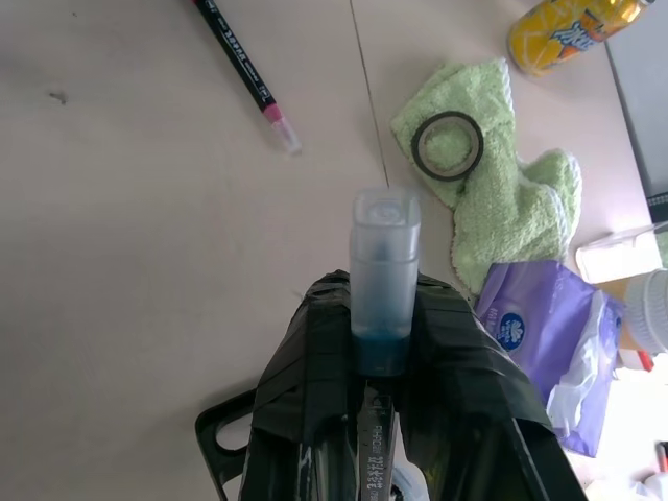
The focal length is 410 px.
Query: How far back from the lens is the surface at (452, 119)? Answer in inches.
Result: ~11.8 in
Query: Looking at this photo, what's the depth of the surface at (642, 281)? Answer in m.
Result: ~0.308 m
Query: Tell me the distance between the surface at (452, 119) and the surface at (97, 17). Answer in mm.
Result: ~233 mm
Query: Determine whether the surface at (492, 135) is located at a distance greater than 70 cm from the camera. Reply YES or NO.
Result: NO
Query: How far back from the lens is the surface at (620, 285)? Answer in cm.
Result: ~32.2 cm
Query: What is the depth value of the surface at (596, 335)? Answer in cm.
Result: ~27.2 cm
